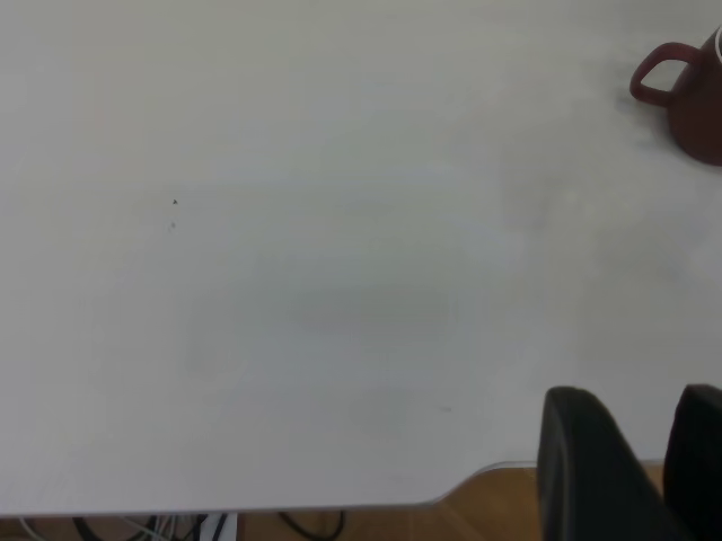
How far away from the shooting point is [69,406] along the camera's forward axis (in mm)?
489

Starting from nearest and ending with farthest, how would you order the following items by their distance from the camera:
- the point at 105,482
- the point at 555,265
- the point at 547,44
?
the point at 105,482 < the point at 555,265 < the point at 547,44

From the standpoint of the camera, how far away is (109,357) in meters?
0.505

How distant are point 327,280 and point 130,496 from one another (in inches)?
7.97

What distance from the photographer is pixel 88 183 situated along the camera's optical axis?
22.51 inches

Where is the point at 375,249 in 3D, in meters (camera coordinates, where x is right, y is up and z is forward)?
(0.005, 0.023, 0.540)

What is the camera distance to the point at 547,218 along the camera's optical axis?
0.550m

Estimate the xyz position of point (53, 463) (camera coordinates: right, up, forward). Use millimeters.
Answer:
(-213, -125, 472)

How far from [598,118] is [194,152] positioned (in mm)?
343

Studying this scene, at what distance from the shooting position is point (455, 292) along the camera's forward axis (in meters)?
0.522

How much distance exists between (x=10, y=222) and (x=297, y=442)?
0.295m

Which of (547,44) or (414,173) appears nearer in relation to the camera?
(414,173)

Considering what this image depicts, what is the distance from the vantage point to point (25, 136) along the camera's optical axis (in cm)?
59.4

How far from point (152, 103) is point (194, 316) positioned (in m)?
0.211

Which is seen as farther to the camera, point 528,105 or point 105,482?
point 528,105

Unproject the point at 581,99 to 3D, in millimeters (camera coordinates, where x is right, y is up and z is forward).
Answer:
(184, 155, 602)

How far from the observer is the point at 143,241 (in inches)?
21.52

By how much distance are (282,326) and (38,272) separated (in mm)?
195

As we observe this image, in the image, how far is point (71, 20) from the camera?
2.143 ft

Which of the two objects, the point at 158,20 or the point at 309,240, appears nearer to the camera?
the point at 309,240

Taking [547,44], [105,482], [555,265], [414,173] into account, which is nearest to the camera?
[105,482]

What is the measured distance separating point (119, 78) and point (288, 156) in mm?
177

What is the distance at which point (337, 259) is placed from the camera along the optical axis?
536mm
